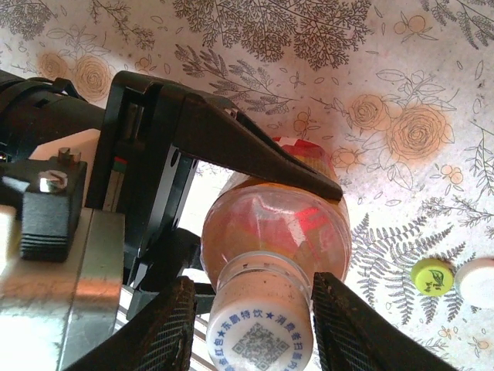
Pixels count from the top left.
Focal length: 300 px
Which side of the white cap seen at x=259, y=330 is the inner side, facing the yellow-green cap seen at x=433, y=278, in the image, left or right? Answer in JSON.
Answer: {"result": "right"}
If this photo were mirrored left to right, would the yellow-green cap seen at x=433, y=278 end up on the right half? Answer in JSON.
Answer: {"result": "no"}
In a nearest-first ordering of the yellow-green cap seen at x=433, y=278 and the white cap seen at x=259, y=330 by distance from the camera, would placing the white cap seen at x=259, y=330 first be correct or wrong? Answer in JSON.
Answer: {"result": "correct"}
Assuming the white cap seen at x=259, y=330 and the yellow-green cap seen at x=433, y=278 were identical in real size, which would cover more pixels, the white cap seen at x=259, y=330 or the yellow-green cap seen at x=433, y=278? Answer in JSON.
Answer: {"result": "the white cap"}
